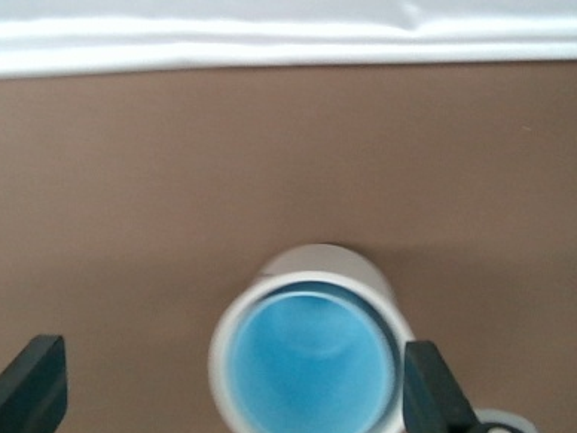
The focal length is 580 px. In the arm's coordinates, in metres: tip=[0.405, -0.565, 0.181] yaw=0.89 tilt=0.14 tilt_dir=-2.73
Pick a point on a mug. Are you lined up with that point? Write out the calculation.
Mug: pixel (305, 265)
Spot straight below the gripper: (277, 279)
Gap right in the image ≈ 0.011 m
Gap up in the image ≈ 0.001 m
Image right, in the arm's axes = (cos(yaw), sin(yaw)) = (cos(0.89), sin(0.89)) = (0.629, 0.777)
Image up, in the arm's axes = (-sin(yaw), cos(yaw)) = (-0.777, 0.629)
Move = gap right · image right + gap up · image up = 0.011 · (0.629, 0.777) + 0.001 · (-0.777, 0.629) = (0.006, 0.009) m
Goal = tip + move = (0.405, -0.565) + (0.006, 0.009) = (0.411, -0.556) m
Length of the move = √(0.006² + 0.009²) = 0.011 m
Lined up (within 0.02 m)? 0.011 < 0.02, so yes
